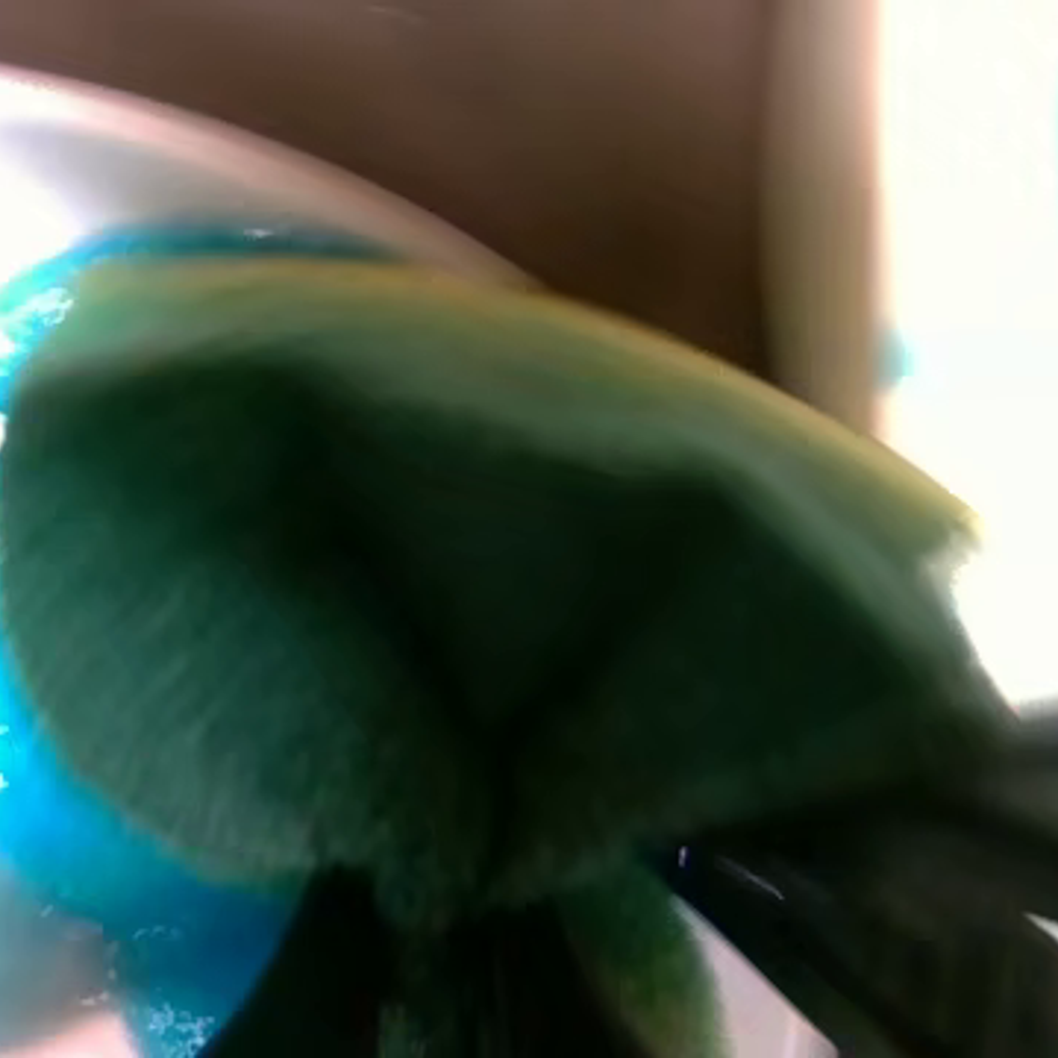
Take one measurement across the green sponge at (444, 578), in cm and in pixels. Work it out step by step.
Real size ~ 8.7 cm
Endpoints: (86, 274), (731, 821)
Size in the image = sqrt((731 - 86)**2 + (821 - 274)**2) = 846 px
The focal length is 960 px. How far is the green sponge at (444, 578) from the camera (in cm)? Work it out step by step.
Distance = focal length * real size / size in the image = 960 * 8.7 / 846 = 9.9 cm
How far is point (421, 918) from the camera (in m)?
0.080
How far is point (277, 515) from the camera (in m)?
0.097
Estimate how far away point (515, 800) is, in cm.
9.2
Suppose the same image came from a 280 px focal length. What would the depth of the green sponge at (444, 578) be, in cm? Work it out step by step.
Distance = focal length * real size / size in the image = 280 * 8.7 / 846 = 2.9 cm
